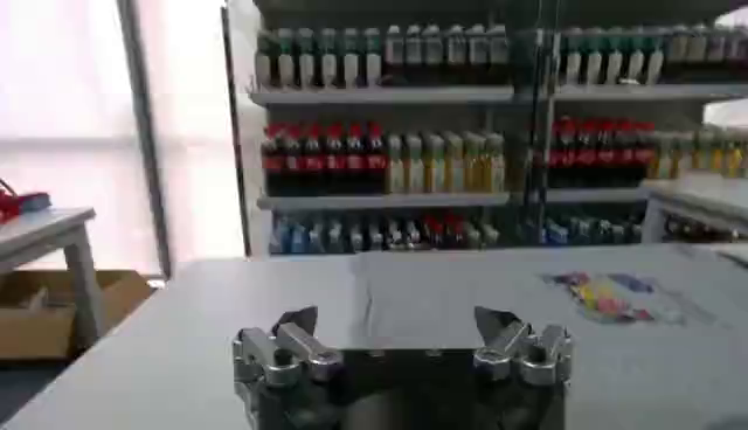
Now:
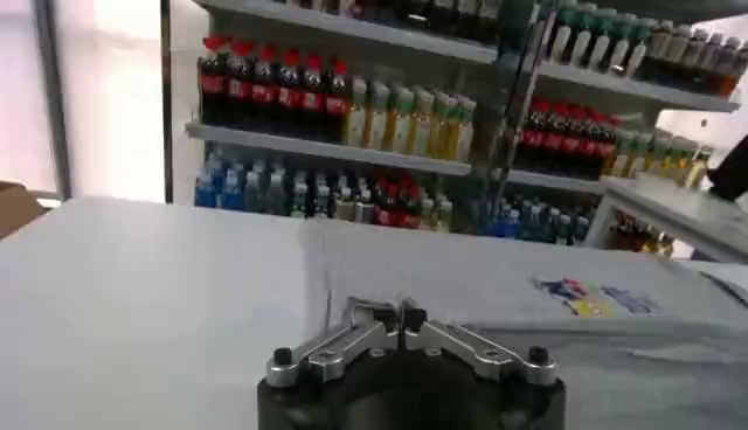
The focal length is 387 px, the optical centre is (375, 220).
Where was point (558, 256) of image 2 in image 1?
[571, 255]
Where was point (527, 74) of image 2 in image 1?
[544, 102]
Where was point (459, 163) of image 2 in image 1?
[497, 193]
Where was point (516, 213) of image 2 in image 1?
[564, 231]
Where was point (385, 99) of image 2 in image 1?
[418, 149]
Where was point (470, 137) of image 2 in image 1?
[503, 168]
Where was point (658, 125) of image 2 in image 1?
[705, 121]
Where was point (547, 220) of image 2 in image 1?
[598, 233]
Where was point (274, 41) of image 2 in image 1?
[320, 120]
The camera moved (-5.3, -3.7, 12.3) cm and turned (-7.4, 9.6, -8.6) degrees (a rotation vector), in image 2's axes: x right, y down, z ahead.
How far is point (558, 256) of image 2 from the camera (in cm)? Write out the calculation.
Match in image 1: (571, 255)
Lens distortion: small
With the camera's turn undone = (571, 255) rotated by (7.4, -9.6, 8.6) degrees = (491, 227)
Shift in x = 491 − 558 = -67 px
Pixels from centre = 491 − 375 = 116 px
Depth = (focal length × move right − pixels from centre × move ahead) ÷ shift = (387 × (-5.3) − 116 × 12.3) ÷ (-67) = (-2051.1 − 1426.8) ÷ (-67) = -3477.9 ÷ (-67) = 51.9 cm
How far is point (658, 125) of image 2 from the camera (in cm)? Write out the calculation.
Match in image 1: (705, 121)
Lens distortion: small
With the camera's turn undone = (705, 121) rotated by (7.4, -9.6, 8.6) degrees = (627, 124)
Shift in x = 627 − 658 = -31 px
Pixels from centre = 627 − 375 = 252 px
Depth = (focal length × move right − pixels from centre × move ahead) ÷ shift = (387 × (-5.3) − 252 × 12.3) ÷ (-31) = (-2051.1 − 3099.6) ÷ (-31) = -5150.7 ÷ (-31) = 166.2 cm
